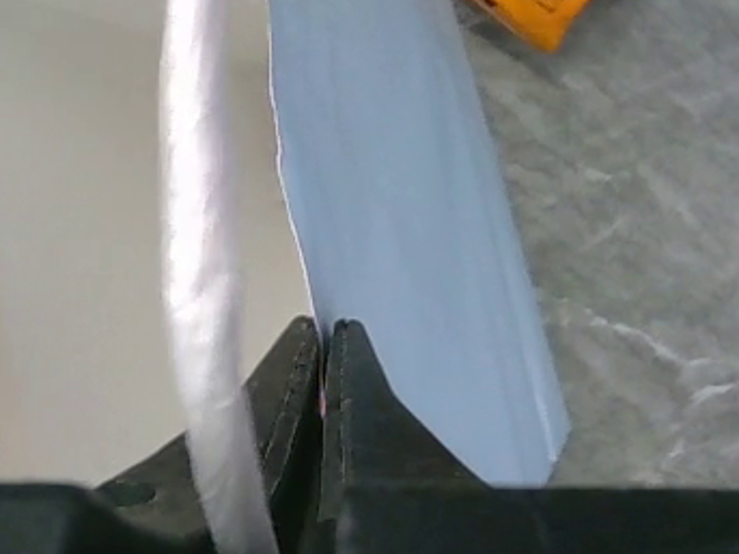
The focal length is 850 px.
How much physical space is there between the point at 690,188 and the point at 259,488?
0.390 meters

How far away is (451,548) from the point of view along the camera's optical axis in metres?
0.033

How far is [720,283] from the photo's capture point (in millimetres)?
425

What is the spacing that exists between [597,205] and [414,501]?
406 mm

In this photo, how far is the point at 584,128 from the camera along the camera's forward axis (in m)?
0.421

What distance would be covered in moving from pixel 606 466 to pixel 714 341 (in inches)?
3.24

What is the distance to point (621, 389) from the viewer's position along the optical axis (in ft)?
1.401

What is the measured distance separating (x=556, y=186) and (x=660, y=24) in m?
0.096

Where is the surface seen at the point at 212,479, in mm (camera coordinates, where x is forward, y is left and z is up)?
(78, 14, -18)

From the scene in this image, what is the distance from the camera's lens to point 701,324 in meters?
0.426

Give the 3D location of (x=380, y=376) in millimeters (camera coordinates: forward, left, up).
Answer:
(116, -1, -13)

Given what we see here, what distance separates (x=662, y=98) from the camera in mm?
421

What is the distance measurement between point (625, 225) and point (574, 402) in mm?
92

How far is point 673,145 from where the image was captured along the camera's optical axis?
0.422 metres

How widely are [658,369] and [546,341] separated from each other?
5.8cm

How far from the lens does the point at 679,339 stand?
0.426 m

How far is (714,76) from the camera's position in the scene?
1.381ft

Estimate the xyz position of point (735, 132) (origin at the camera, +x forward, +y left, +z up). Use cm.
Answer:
(42.2, -18.3, 7.2)
